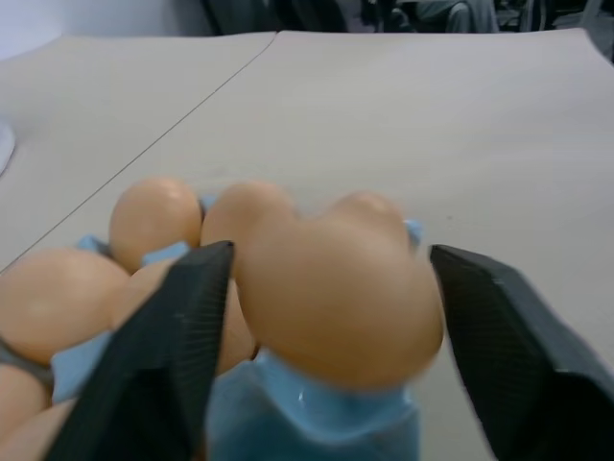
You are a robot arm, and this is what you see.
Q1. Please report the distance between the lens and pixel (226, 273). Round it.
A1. 9 cm, roughly.

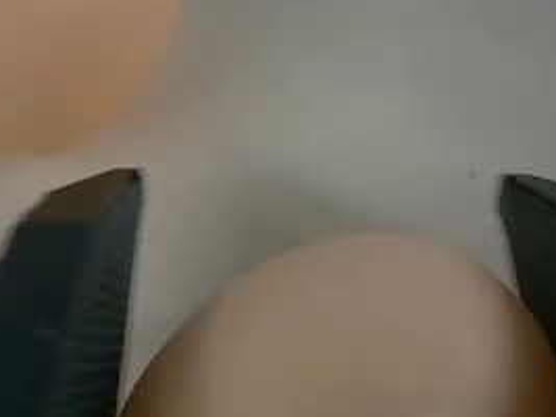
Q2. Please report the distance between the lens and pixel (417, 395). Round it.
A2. 7 cm, roughly.

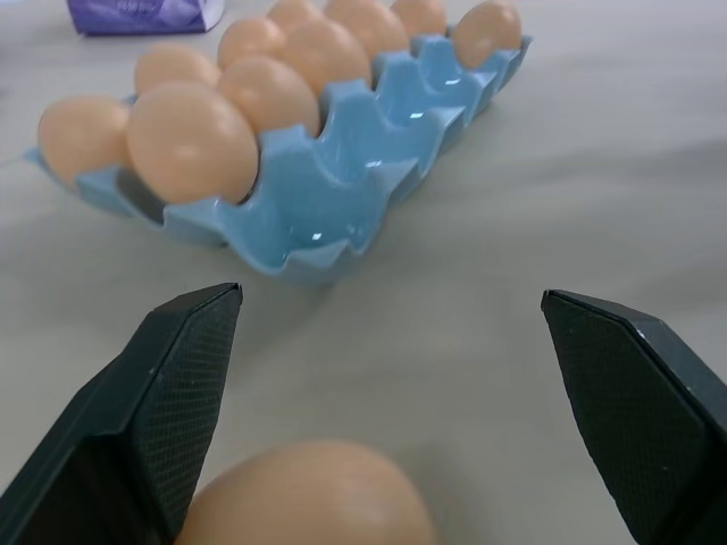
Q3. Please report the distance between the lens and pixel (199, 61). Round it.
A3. 18 cm, roughly.

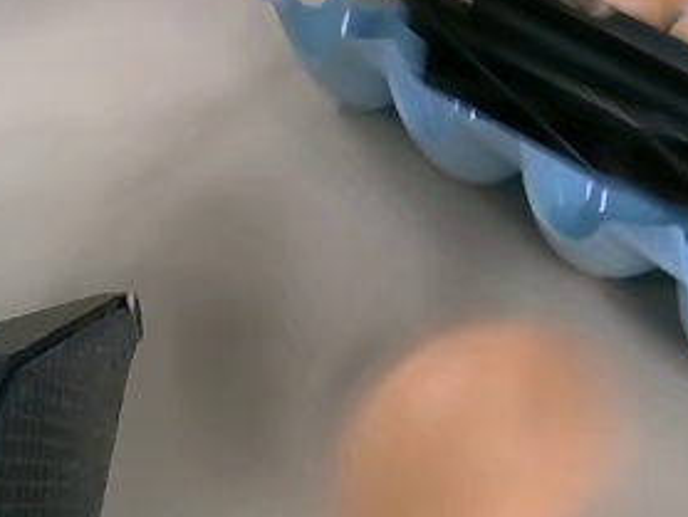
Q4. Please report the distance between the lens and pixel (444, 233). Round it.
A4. 25 cm, roughly.

